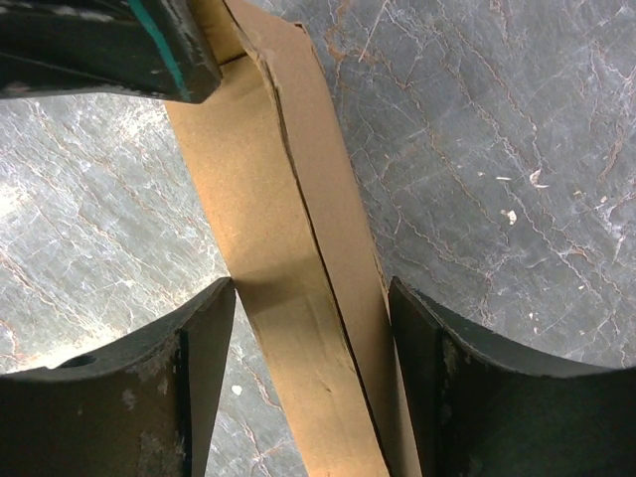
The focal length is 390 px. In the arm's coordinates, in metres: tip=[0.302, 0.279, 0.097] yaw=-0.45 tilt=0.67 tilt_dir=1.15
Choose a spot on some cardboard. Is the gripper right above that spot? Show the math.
Cardboard: pixel (263, 149)
Spot straight below the gripper: (310, 286)
Gap right in the picture ≈ -0.014 m
Gap up in the picture ≈ 0.051 m
Picture right, in the arm's axes = (cos(yaw), sin(yaw)) = (cos(-0.45), sin(-0.45)) = (0.900, -0.435)
Picture up, in the arm's axes = (-sin(yaw), cos(yaw)) = (0.435, 0.900)
Move = gap right · picture right + gap up · picture up = -0.014 · (0.900, -0.435) + 0.051 · (0.435, 0.900) = (0.010, 0.052) m
Target = tip + move = (0.302, 0.279) + (0.010, 0.052) = (0.312, 0.331) m
Length of the move = √(0.010² + 0.052²) = 0.053 m
Lined up (within 0.02 m)? 0.053 ≥ 0.02, so no
